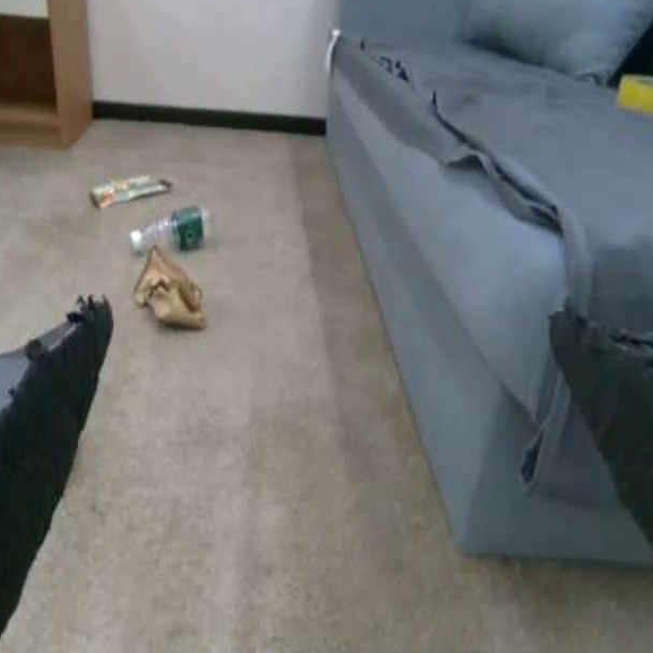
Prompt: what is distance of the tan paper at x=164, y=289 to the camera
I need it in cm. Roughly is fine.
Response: It's roughly 90 centimetres from the lens.

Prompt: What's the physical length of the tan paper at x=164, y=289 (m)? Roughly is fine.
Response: Maybe 0.16 metres.

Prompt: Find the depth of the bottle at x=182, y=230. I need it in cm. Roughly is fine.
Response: I'd say 109 centimetres.

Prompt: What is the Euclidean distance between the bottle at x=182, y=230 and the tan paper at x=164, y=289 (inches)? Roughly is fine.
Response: About 8 inches.

